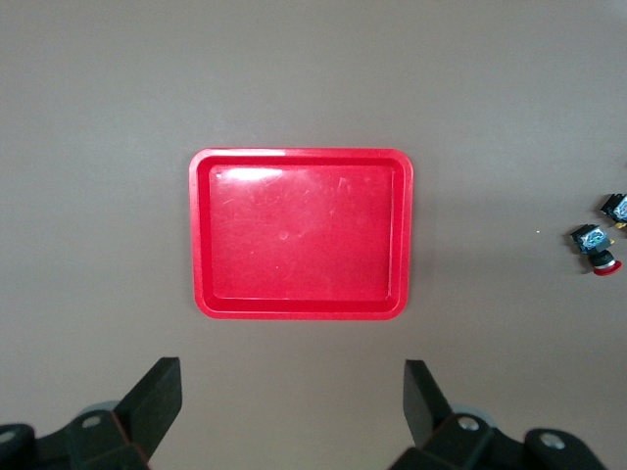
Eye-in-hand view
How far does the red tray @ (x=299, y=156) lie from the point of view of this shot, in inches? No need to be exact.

22 inches

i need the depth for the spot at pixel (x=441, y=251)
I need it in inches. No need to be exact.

24 inches

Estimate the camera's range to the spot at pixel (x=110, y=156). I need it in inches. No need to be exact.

23 inches

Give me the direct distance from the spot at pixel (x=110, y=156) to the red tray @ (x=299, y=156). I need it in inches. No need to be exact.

12 inches

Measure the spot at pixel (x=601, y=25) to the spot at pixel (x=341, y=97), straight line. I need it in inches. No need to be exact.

16 inches

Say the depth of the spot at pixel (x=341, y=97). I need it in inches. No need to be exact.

23 inches

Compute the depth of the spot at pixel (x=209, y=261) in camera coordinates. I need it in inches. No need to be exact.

24 inches

